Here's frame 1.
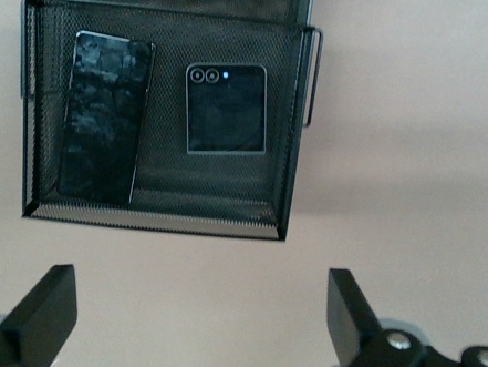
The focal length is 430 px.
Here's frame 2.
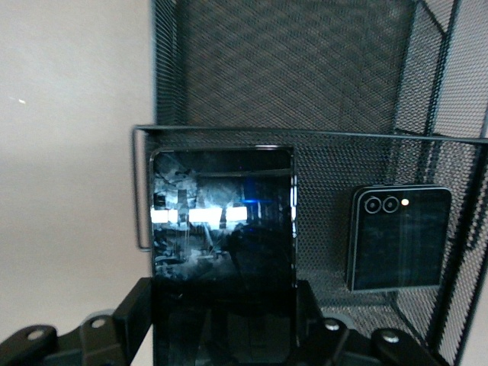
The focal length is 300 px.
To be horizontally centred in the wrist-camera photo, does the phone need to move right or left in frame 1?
Right
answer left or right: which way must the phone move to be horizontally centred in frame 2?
Left
